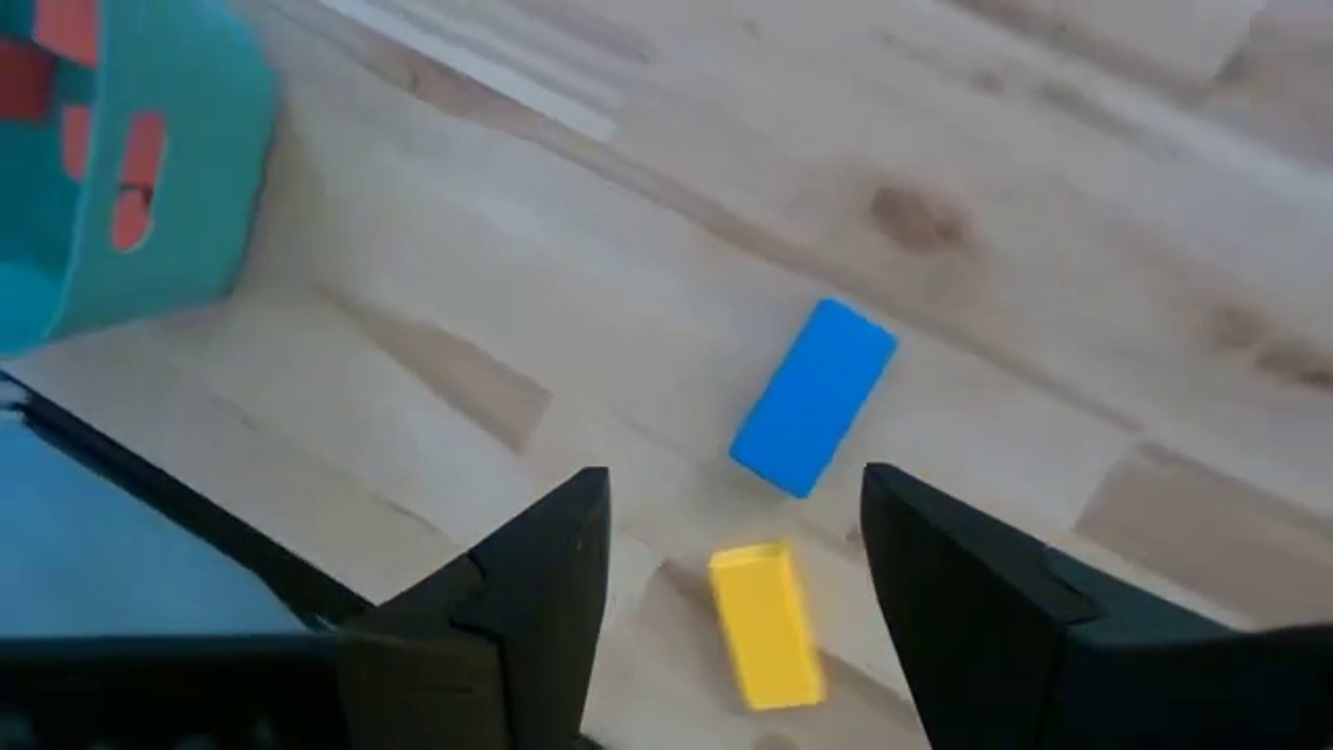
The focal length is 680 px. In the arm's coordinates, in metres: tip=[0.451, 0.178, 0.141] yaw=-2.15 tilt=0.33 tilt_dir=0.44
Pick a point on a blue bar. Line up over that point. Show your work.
Blue bar: pixel (811, 396)
Where the gripper would land: (816, 361)
Error right in the picture ≈ -0.001 m
Error up in the picture ≈ -0.011 m
Picture right, in the arm's axes = (cos(yaw), sin(yaw)) = (cos(-2.15), sin(-2.15)) = (-0.547, -0.837)
Picture up, in the arm's axes = (-sin(yaw), cos(yaw)) = (0.837, -0.547)
Move = error right × picture right + error up × picture up = -0.001 × (-0.547, -0.837) + (-0.011) × (0.837, -0.547) = (-0.009, 0.007) m
Goal = tip + move = (0.451, 0.178) + (-0.009, 0.007) = (0.442, 0.185) m
Length of the move = √((-0.009)² + 0.007²) = 0.011 m
Lined up before moving (within 0.02 m)? 0.011 < 0.02, so yes
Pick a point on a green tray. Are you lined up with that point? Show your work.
Green tray: pixel (126, 188)
Where the gripper would land: (816, 361)
Error right in the picture ≈ -0.218 m
Error up in the picture ≈ 0.057 m
Picture right, in the arm's axes = (cos(yaw), sin(yaw)) = (cos(-2.15), sin(-2.15)) = (-0.547, -0.837)
Picture up, in the arm's axes = (-sin(yaw), cos(yaw)) = (0.837, -0.547)
Move = error right × picture right + error up × picture up = -0.218 × (-0.547, -0.837) + 0.057 × (0.837, -0.547) = (0.167, 0.151) m
Goal = tip + move = (0.451, 0.178) + (0.167, 0.151) = (0.618, 0.329) m
Length of the move = √(0.167² + 0.151²) = 0.225 m
Lined up (within 0.02 m)? 0.225 ≥ 0.02, so no
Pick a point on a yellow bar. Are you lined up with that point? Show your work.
Yellow bar: pixel (765, 623)
Where the gripper would land: (816, 361)
Error right in the picture ≈ -0.014 m
Error up in the picture ≈ -0.099 m
Picture right, in the arm's axes = (cos(yaw), sin(yaw)) = (cos(-2.15), sin(-2.15)) = (-0.547, -0.837)
Picture up, in the arm's axes = (-sin(yaw), cos(yaw)) = (0.837, -0.547)
Move = error right × picture right + error up × picture up = -0.014 × (-0.547, -0.837) + (-0.099) × (0.837, -0.547) = (-0.075, 0.066) m
Goal = tip + move = (0.451, 0.178) + (-0.075, 0.066) = (0.376, 0.244) m
Length of the move = √((-0.075)² + 0.066²) = 0.100 m
Lined up (within 0.02 m)? 0.100 ≥ 0.02, so no
